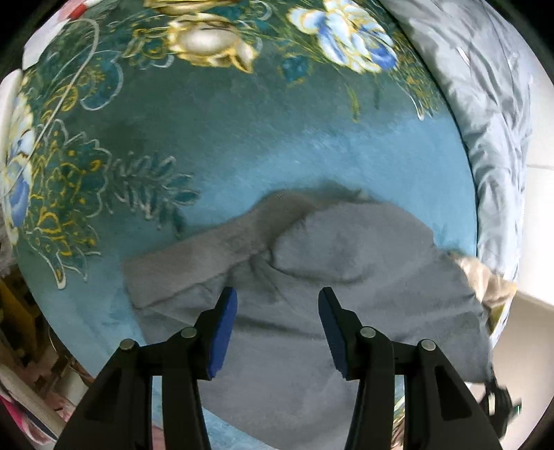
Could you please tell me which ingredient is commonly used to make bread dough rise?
Yeast
What's the camera depth reading for the grey fleece garment located at 312,312? Tell me briefly.
Estimated at 0.205 metres.
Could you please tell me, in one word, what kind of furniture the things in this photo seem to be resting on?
Bed
0.083 metres: is point 173,272 farther than that from the camera? (yes/no)
yes
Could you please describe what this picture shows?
A rumpled grey piece of fabric lies on a teal cover with a floral pattern, with black gripper fingers reaching in from the bottom edge and shiny light grey fabric at the upper right.
What depth would a depth sensor at the camera report for the teal floral bedspread located at 242,138? Answer in a sentence.
That's 0.187 metres.
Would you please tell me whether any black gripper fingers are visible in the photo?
Yes, they are visible.
